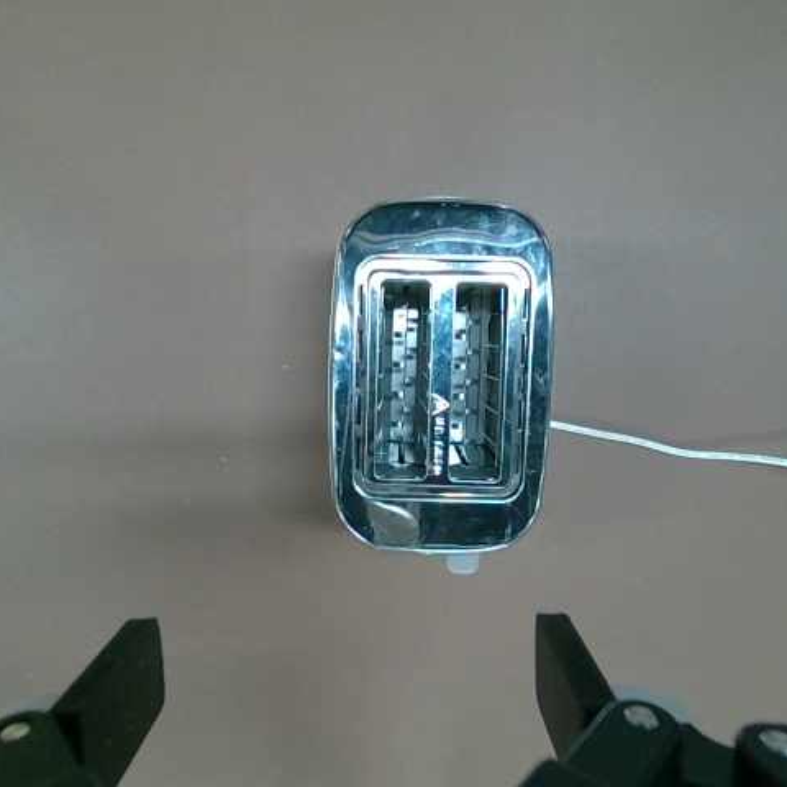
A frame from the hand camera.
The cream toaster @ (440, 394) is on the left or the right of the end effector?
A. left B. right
B. right
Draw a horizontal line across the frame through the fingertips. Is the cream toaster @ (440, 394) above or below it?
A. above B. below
A. above
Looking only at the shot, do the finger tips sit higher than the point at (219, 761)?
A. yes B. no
A. yes
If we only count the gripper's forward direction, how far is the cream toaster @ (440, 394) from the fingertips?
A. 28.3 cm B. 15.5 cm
A. 28.3 cm
